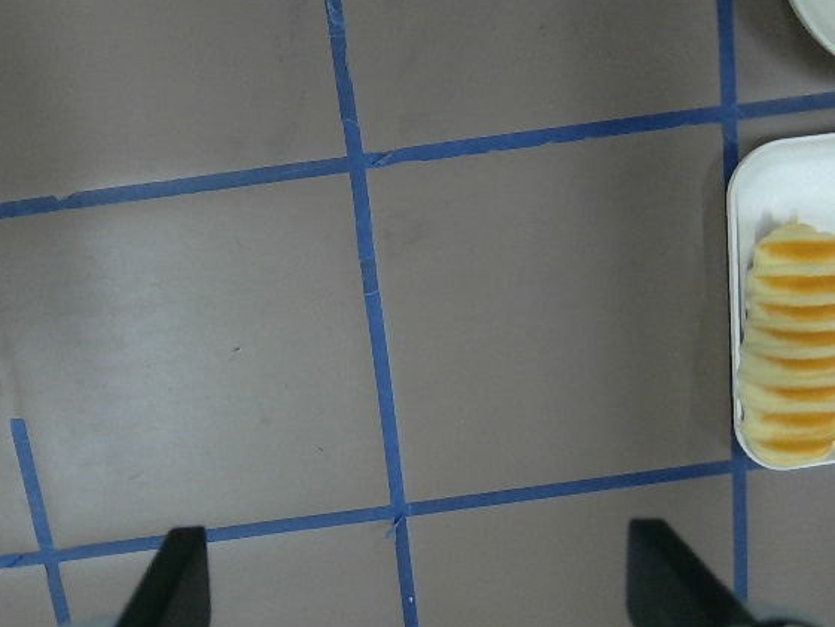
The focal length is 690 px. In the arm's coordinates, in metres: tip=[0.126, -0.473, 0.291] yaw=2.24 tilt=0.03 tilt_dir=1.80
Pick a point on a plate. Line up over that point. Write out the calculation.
Plate: pixel (783, 183)
Going straight down, the gripper lands at: (372, 328)
Gap right in the picture ≈ 0.264 m
Gap up in the picture ≈ 0.088 m
Picture right, in the arm's axes = (cos(yaw), sin(yaw)) = (cos(2.24), sin(2.24)) = (-0.620, 0.784)
Picture up, in the arm's axes = (-sin(yaw), cos(yaw)) = (-0.784, -0.620)
Move = gap right × picture right + gap up × picture up = 0.264 × (-0.620, 0.784) + 0.088 × (-0.784, -0.620) = (-0.233, 0.152) m
Goal = tip + move = (0.126, -0.473) + (-0.233, 0.152) = (-0.107, -0.321) m
Length of the move = √((-0.233)² + 0.152²) = 0.278 m
Lined up before the move (within 0.02 m)? 0.278 ≥ 0.02, so no
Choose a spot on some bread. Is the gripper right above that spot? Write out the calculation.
Bread: pixel (786, 362)
Going straight down, the gripper lands at: (372, 328)
Gap right in the picture ≈ 0.250 m
Gap up in the picture ≈ -0.021 m
Picture right, in the arm's axes = (cos(yaw), sin(yaw)) = (cos(2.24), sin(2.24)) = (-0.620, 0.784)
Picture up, in the arm's axes = (-sin(yaw), cos(yaw)) = (-0.784, -0.620)
Move = gap right × picture right + gap up × picture up = 0.250 × (-0.620, 0.784) + (-0.021) × (-0.784, -0.620) = (-0.139, 0.209) m
Goal = tip + move = (0.126, -0.473) + (-0.139, 0.209) = (-0.013, -0.264) m
Length of the move = √((-0.139)² + 0.209²) = 0.251 m
Lined up (within 0.02 m)? 0.251 ≥ 0.02, so no
